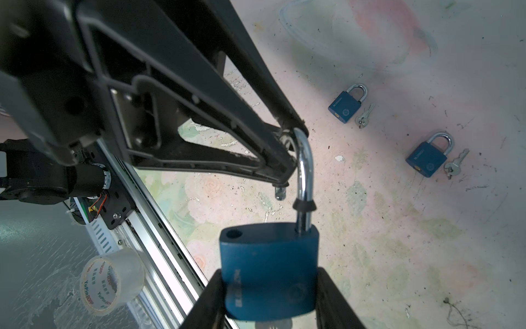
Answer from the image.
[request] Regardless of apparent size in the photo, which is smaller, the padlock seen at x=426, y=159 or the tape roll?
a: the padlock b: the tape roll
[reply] a: the padlock
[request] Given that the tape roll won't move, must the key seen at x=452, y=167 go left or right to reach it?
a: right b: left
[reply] b: left
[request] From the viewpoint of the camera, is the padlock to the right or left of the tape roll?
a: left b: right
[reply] b: right
